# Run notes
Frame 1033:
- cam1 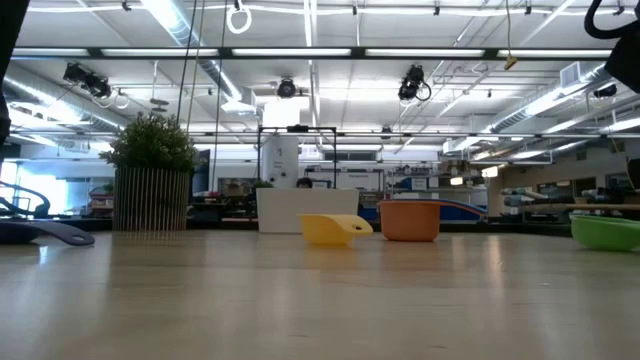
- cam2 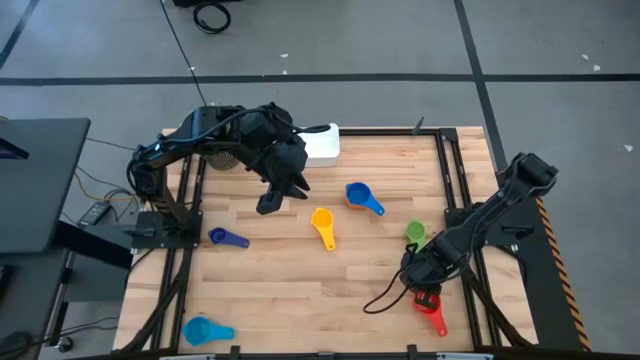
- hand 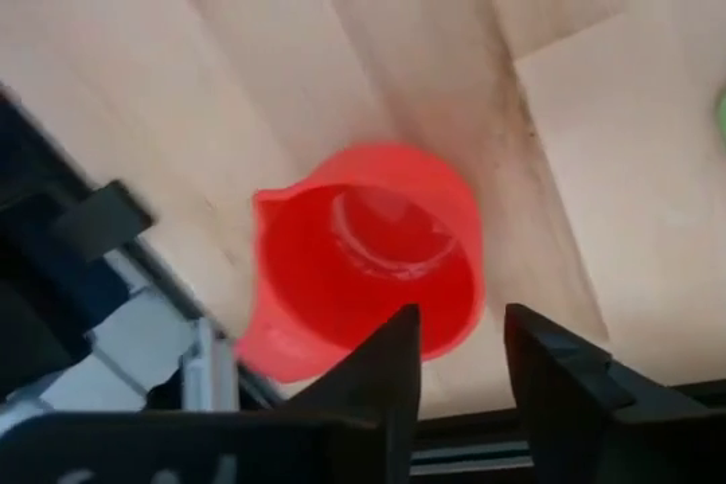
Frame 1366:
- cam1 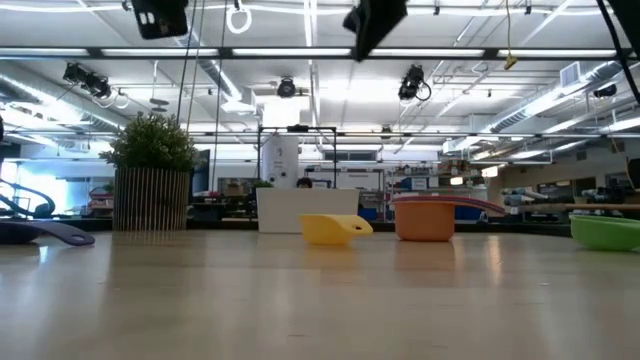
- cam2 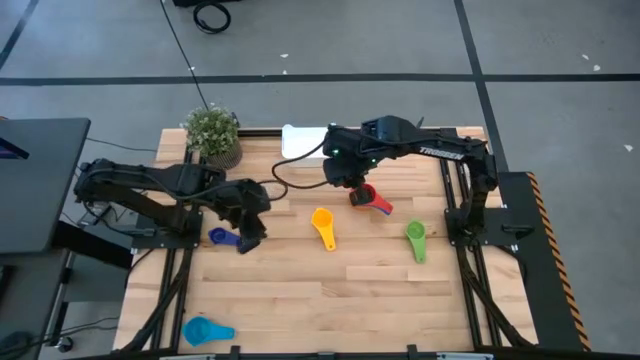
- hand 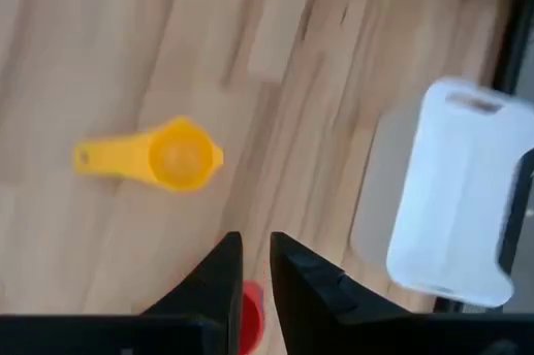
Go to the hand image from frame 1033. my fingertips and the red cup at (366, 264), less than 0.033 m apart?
no
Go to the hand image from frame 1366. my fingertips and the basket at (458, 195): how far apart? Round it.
0.39 m
